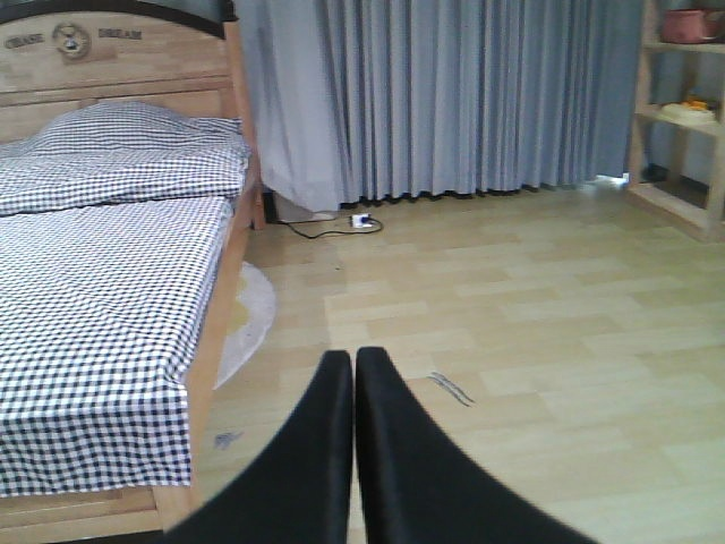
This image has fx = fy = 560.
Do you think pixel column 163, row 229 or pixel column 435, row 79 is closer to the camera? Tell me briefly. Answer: Should be pixel column 163, row 229.
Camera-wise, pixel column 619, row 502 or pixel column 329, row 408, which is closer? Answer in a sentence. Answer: The nearer one is pixel column 329, row 408.
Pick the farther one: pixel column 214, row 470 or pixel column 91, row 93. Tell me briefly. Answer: pixel column 91, row 93
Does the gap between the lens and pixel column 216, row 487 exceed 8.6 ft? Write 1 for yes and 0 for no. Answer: 0
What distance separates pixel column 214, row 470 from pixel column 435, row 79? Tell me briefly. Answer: Close to 7.6 ft.
